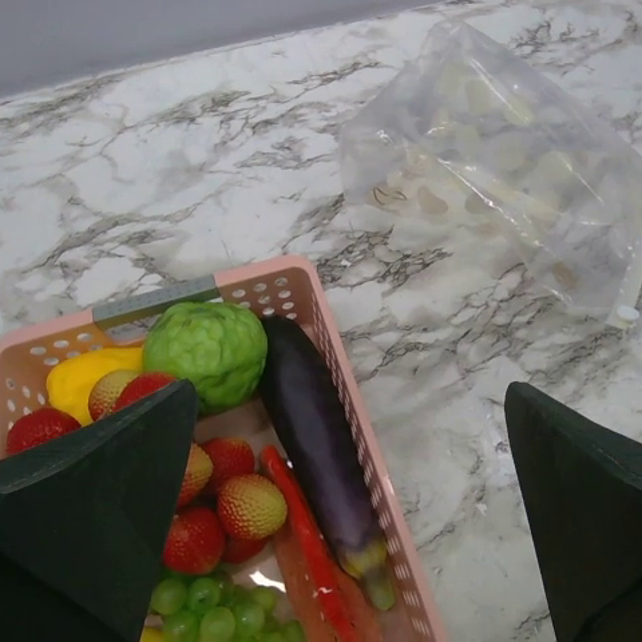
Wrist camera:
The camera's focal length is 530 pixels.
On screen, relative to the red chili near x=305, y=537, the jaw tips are higher.
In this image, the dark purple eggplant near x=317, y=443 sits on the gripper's left.
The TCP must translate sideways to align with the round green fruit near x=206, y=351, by 89 mm left.
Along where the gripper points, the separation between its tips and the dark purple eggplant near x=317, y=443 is 77 mm.
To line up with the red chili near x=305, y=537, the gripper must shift left.
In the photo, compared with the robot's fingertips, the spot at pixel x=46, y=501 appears lower.
